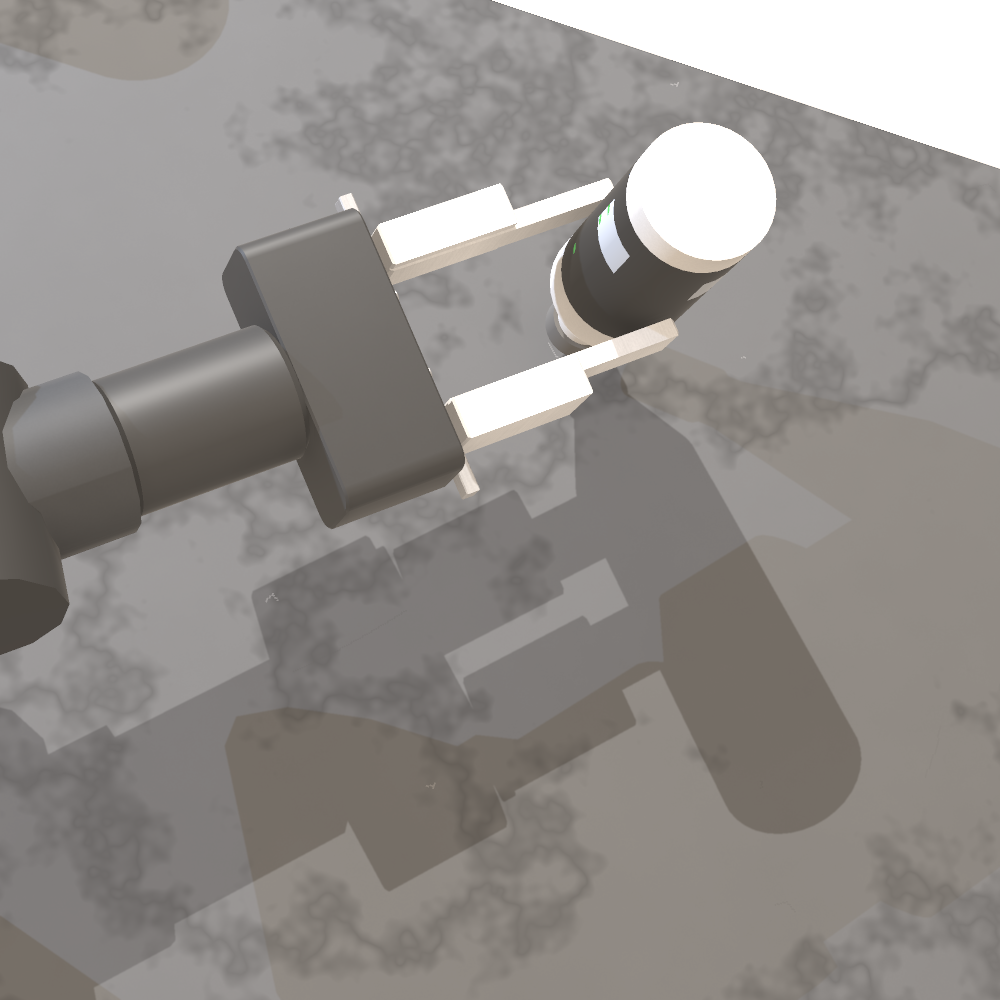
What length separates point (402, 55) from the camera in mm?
1238

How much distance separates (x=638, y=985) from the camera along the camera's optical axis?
42.17 inches

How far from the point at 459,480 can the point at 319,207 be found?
21.4 centimetres

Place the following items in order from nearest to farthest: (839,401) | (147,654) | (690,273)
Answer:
(690,273), (147,654), (839,401)

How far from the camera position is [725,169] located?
1013mm

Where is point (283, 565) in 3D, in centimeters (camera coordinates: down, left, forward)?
(2.8, 9.4, 112.8)

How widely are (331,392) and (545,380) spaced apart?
0.295ft

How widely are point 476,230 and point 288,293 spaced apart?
86 mm

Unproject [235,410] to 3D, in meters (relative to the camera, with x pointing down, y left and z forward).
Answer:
(-0.034, 0.101, 0.999)

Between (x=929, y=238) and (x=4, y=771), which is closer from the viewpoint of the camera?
(x=4, y=771)

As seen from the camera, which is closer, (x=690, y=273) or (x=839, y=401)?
(x=690, y=273)

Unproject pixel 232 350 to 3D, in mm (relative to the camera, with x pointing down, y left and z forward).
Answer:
(-58, 103, 1009)

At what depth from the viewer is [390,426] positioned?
40.09 inches

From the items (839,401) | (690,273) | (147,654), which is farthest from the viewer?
(839,401)

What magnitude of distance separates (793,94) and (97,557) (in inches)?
50.75

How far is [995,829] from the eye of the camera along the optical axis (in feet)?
3.655

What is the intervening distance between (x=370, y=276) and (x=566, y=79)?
25.2 centimetres

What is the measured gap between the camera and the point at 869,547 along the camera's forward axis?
1161mm

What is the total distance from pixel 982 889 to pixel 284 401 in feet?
1.196

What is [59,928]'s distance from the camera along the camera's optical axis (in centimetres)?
105.6

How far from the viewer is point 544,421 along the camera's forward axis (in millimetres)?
1071

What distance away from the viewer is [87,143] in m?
1.201

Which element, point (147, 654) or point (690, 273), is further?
point (147, 654)
